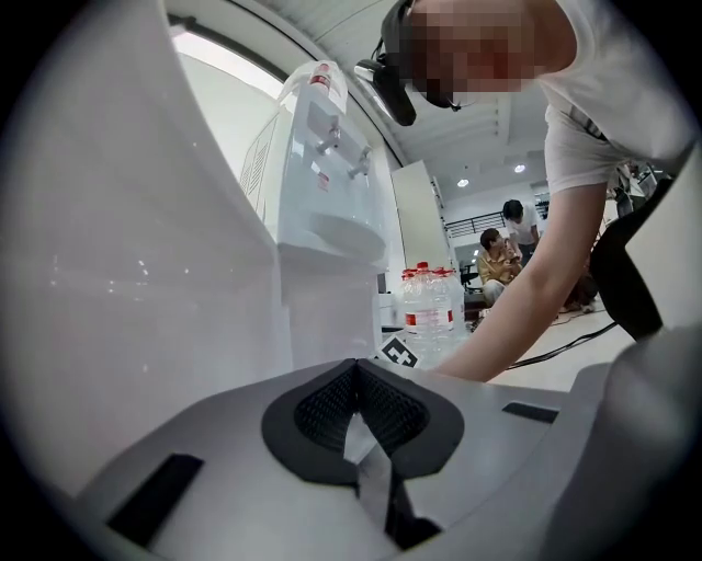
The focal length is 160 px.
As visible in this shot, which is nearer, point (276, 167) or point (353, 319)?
point (276, 167)

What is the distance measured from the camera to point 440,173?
2739 millimetres

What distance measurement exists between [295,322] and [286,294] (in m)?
0.199

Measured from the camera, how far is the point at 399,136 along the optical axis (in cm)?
213.7

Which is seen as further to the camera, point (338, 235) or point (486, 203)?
point (486, 203)

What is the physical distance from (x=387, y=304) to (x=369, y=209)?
0.840 metres

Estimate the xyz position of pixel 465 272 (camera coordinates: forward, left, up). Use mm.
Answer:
(3538, -2715, 167)

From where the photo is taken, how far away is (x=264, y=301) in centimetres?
15.8

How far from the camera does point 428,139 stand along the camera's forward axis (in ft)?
7.055

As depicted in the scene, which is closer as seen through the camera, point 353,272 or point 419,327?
point 353,272

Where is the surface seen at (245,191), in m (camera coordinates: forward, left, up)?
(0.289, 0.228, 0.187)

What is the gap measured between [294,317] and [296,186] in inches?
11.44

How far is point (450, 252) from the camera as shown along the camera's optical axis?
1558 mm

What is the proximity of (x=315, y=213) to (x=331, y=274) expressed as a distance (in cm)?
11.0

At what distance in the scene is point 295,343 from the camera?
37.4 centimetres

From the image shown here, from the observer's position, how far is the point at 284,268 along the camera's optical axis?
0.651ft

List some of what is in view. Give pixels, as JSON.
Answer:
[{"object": "white water dispenser", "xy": [324, 197]}]

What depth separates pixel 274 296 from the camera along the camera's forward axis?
0.170 metres
